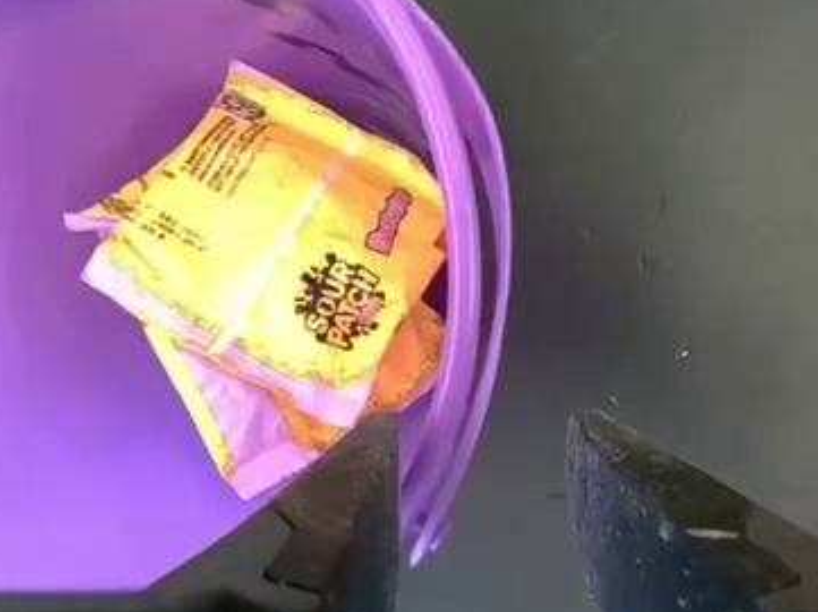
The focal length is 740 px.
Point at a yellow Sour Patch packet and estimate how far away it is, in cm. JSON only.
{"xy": [275, 234], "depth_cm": 15.4}
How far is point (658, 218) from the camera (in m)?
0.205
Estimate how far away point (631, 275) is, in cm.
20.8
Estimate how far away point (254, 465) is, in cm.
16.1
